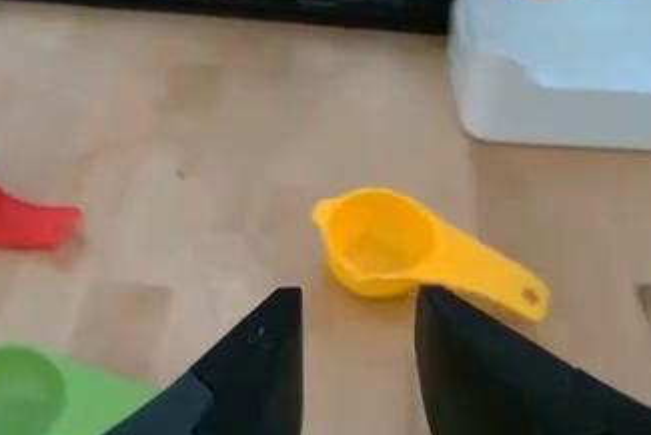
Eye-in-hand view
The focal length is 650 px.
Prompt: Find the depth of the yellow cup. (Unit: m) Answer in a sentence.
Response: It's about 0.386m away.

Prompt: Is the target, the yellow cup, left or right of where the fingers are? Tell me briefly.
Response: From what I can see, right.

